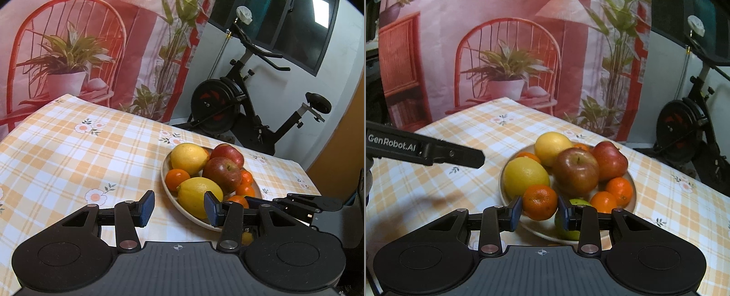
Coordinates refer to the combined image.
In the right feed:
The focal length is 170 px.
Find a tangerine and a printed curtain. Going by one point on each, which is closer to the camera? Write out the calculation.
Tangerine: pixel (540, 202), depth ≈ 13.2 cm
Printed curtain: pixel (502, 57), depth ≈ 52.9 cm
Compare the depths: 13.2 < 52.9
Closer to the camera: tangerine
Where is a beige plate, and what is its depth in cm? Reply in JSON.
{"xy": [631, 182], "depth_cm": 22.5}
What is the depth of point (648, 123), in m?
1.226
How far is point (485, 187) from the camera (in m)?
0.244
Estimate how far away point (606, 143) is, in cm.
23.9
